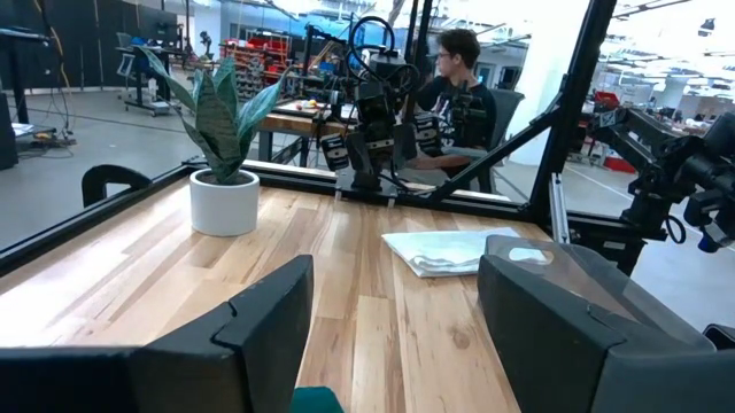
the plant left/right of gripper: left
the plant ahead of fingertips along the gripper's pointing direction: 39.3 cm
